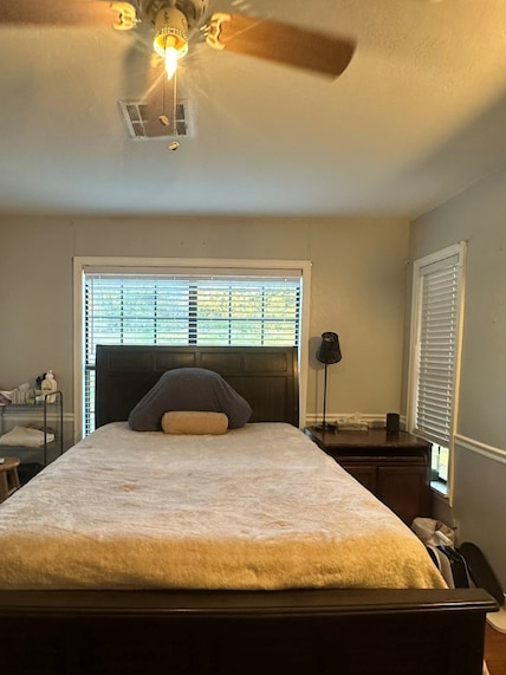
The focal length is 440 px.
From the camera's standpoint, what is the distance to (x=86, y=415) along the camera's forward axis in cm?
382

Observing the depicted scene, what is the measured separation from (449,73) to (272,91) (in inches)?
27.8

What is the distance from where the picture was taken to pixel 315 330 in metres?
4.03

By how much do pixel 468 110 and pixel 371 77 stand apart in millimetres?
583

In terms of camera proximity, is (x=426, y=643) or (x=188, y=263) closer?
(x=426, y=643)

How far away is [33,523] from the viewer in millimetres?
1387

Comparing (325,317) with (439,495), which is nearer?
(439,495)

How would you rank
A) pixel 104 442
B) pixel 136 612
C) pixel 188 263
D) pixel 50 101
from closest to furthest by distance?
pixel 136 612
pixel 50 101
pixel 104 442
pixel 188 263

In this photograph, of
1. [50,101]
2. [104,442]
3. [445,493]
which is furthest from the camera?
[445,493]

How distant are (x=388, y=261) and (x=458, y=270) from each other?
0.86m

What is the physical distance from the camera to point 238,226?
3975 millimetres

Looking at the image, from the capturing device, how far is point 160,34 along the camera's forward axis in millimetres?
1336

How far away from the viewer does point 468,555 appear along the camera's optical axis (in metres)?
2.82

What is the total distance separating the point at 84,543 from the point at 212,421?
6.05ft

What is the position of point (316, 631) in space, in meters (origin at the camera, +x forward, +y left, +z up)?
(1.28, -0.19, -0.88)

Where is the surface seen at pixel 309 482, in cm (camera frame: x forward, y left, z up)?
(201, -25, -67)

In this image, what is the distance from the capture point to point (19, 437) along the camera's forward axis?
336cm

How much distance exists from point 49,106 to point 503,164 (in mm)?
2538

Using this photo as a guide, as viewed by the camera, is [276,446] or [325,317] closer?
[276,446]

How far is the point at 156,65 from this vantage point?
174 cm

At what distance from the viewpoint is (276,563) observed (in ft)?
4.36

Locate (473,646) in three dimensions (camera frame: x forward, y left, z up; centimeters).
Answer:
(133, -66, -93)

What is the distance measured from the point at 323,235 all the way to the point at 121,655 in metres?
3.50
